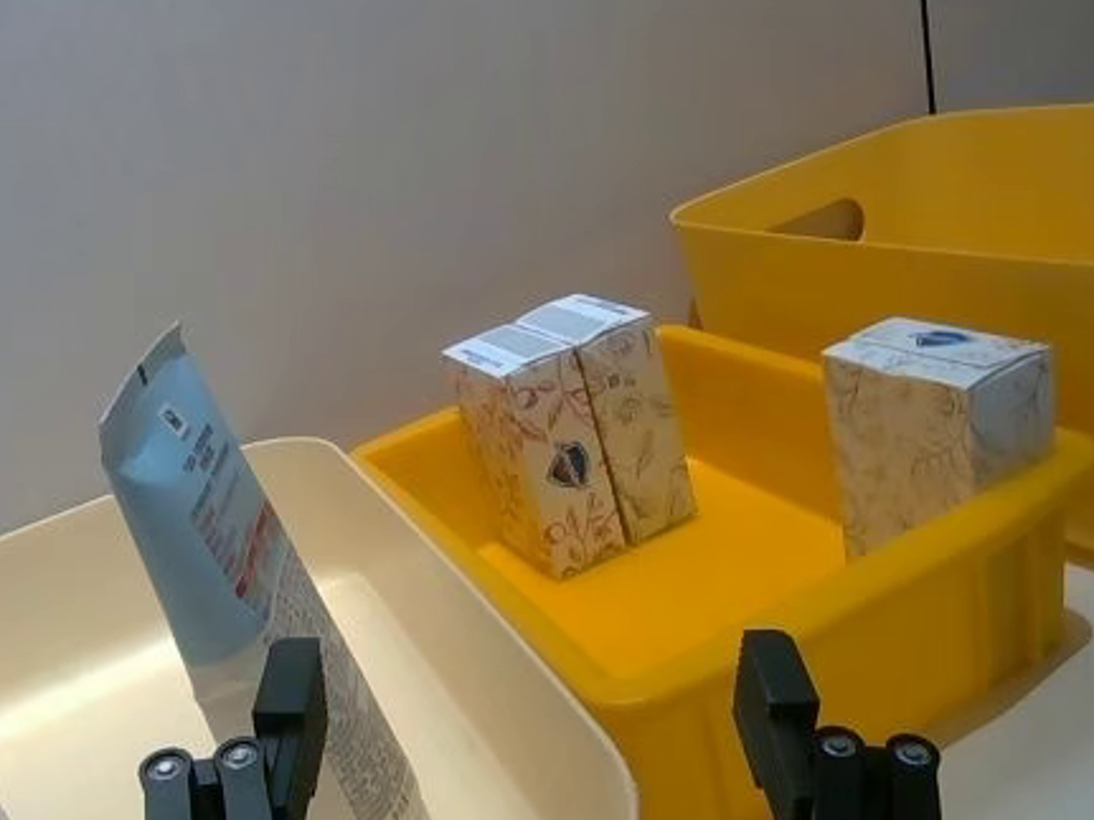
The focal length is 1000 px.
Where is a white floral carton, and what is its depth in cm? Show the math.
Location: (937, 410)
Endpoints: (835, 441), (1051, 413)
Span in pixels = √((1051 − 835)² + (441 − 413)²) = 218 px
True span ≈ 6.6 cm
Distance = focal length × true span / span in pixels = 1000 × 6.6 / 218 = 30.3 cm
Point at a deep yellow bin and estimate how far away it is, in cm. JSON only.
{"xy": [909, 628], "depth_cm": 28.1}
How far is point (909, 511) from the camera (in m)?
0.319
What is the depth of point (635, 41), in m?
0.495
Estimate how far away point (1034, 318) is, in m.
0.331
